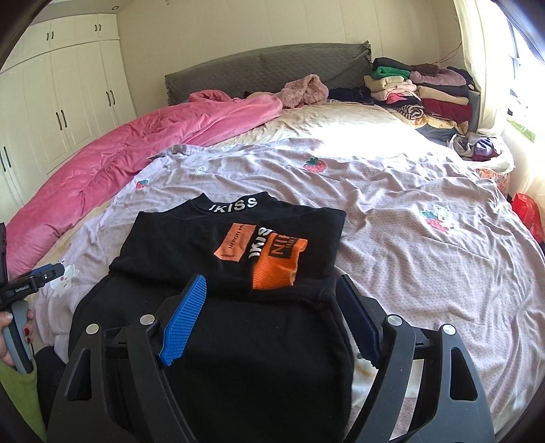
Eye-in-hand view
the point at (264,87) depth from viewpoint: 1.687 meters
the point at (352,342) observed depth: 0.172 meters
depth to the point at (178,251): 0.291 meters
